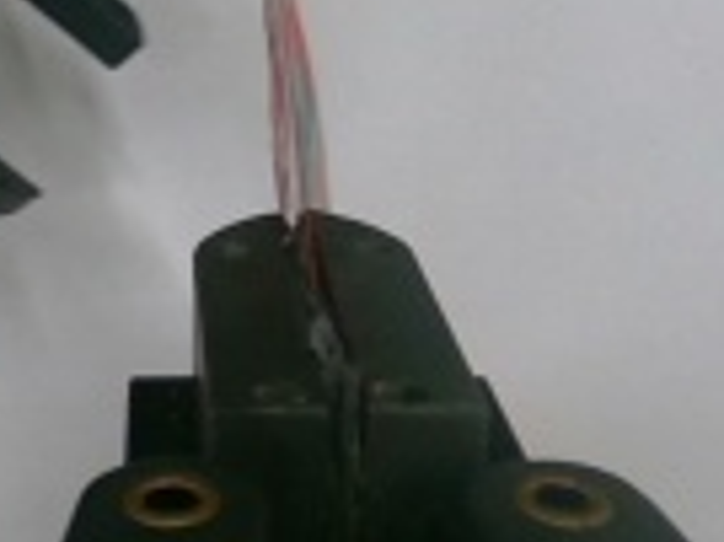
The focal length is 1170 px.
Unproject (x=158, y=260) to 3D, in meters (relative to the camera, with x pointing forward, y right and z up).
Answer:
(0.375, -0.067, 0.004)

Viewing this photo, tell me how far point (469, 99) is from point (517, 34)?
0.03 meters

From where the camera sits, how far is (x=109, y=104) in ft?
1.32

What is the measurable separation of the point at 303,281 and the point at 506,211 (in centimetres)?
28.8

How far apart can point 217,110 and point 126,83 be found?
0.114 feet

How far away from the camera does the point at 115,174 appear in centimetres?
39.0

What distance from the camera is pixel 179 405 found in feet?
0.31

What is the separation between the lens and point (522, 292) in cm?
37.6

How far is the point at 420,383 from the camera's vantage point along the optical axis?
8.5 cm

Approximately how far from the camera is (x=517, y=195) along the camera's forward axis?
392mm

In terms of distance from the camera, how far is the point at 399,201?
0.39 m

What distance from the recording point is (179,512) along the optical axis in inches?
2.83

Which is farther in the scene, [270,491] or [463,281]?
[463,281]

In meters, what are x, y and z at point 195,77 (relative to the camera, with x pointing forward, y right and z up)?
(0.408, -0.060, 0.068)

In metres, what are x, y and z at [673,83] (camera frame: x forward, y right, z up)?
(0.414, 0.104, 0.064)

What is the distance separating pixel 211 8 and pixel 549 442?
195 mm

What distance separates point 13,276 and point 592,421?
0.610 feet

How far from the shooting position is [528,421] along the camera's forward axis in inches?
14.04
